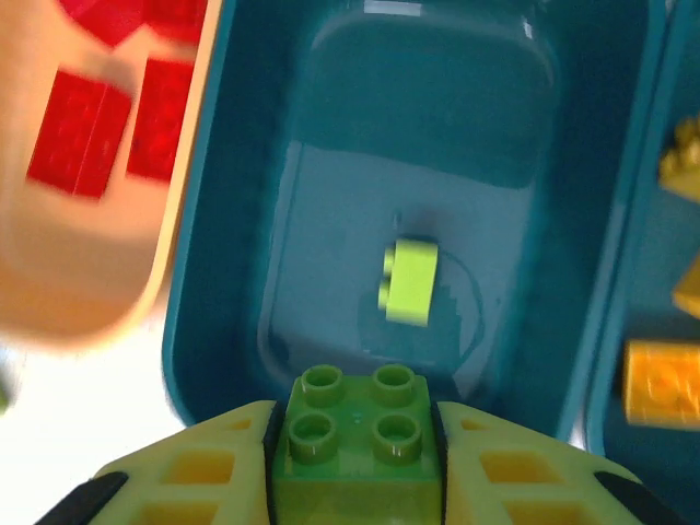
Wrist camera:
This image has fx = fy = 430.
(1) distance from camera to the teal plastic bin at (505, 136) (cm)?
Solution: Approximately 21.7 cm
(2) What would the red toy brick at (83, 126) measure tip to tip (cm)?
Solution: Approximately 6.1 cm
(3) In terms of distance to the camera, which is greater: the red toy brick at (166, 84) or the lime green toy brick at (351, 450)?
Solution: The red toy brick
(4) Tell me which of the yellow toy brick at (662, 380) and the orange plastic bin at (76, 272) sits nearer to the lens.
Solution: The yellow toy brick
